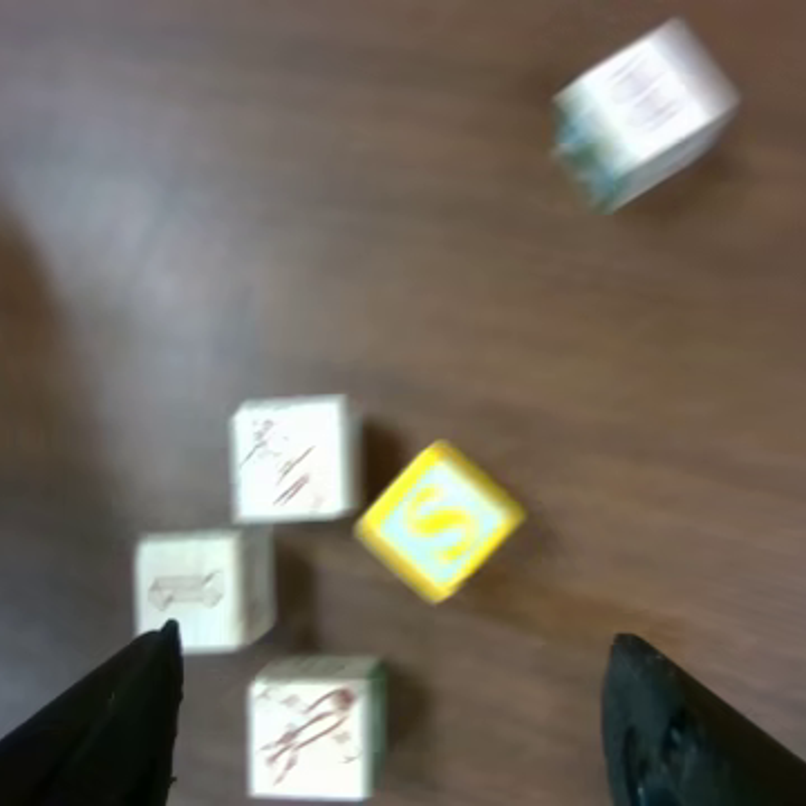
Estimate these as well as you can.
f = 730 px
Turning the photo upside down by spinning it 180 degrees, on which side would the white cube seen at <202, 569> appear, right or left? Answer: right
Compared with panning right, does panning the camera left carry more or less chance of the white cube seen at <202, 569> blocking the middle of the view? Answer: more
